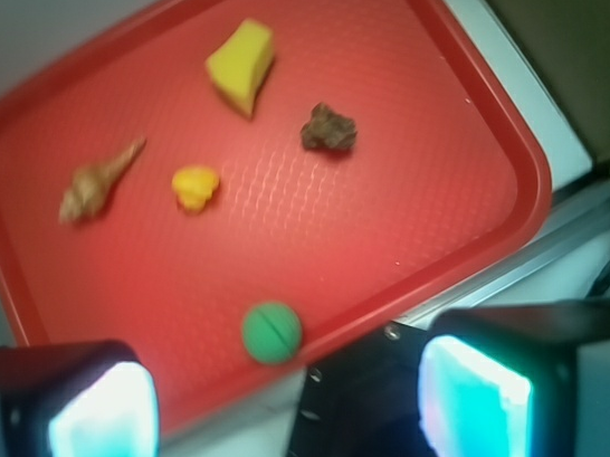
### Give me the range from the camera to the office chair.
I'd need a view that shows the office chair, and this one doesn't.

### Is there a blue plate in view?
No.

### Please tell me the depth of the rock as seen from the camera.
The estimated depth of the rock from the camera is 24.6 cm.

